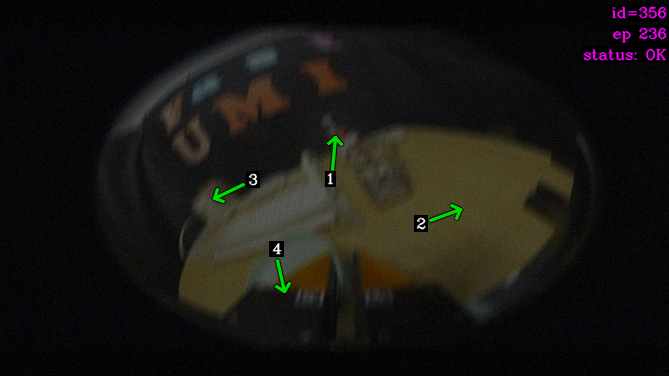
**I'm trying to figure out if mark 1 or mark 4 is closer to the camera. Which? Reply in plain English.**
That's mark 4.

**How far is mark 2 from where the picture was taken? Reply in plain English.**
Roughly 15.9 centimeters from the viewpoint.

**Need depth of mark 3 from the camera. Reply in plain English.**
It's 53.7 centimeters away.

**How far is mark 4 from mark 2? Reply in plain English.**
~19.3 centimeters

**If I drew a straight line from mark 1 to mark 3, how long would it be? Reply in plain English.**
The distance is about 51.9 centimeters.

